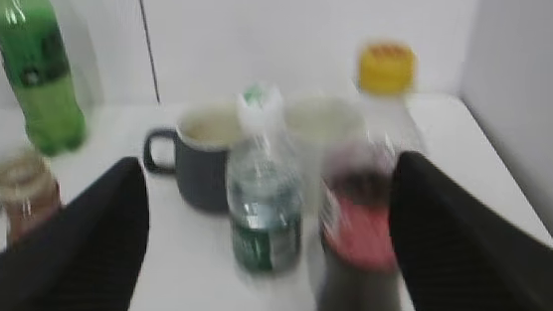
1. If the goal is to move the gripper away from the black cup, is the correct sideways direction left or right?
1. left 2. right
2
2. Judging by the picture, is the cup handle right of the gripper or left of it?
1. right 2. left
2
3. Say the robot moves its gripper 12 centimeters forward in the direction it's pointing. Would the fingertips end up past where they'd be level with the black cup?
1. Yes 2. No
2
